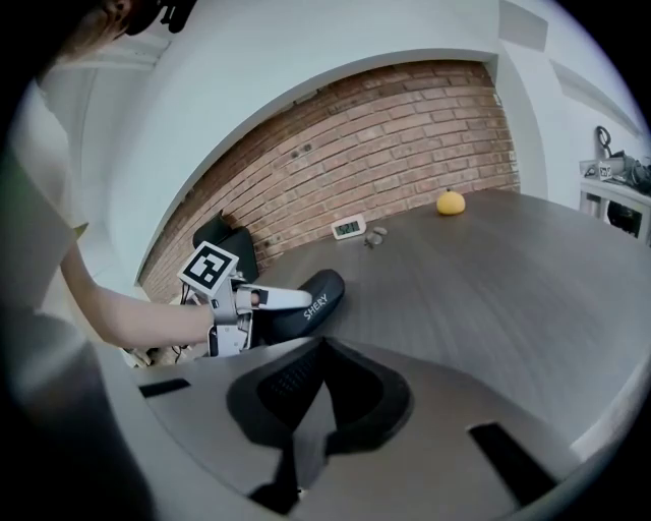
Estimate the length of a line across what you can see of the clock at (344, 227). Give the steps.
Real span ≈ 13.7 cm
Edges: (333, 231), (364, 222)
Span in pixels = √((364 − 333)² + (231 − 222)²) = 32 px
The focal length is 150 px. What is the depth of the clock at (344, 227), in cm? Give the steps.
Distance = focal length × real span ÷ span in pixels = 150 × 13.7 ÷ 32 = 64.2 cm
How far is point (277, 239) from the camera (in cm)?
87.2
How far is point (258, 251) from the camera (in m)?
0.937
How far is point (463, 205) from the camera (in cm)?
39.9
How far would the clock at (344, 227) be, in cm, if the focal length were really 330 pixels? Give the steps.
Distance = focal length × real span ÷ span in pixels = 330 × 13.7 ÷ 32 = 141.3 cm
